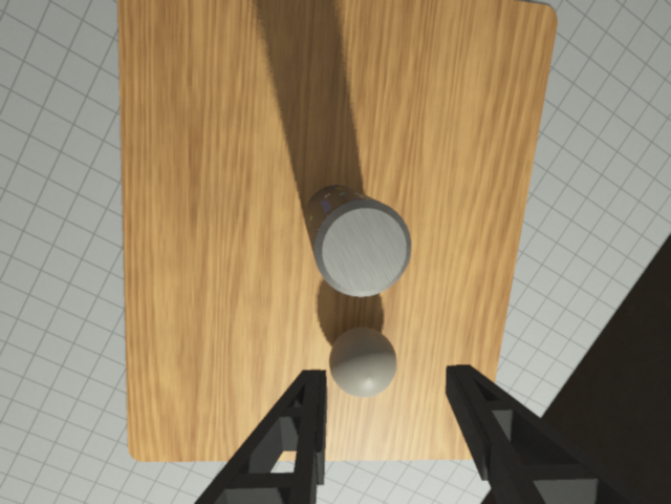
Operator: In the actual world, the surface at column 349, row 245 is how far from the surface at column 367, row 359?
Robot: 14 cm
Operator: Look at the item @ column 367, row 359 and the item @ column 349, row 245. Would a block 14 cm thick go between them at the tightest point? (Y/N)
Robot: N
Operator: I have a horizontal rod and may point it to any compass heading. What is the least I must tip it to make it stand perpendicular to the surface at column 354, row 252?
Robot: 90 deg
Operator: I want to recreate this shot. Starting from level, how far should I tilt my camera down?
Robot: 76 deg
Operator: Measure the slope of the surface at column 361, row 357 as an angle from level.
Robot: 36 deg
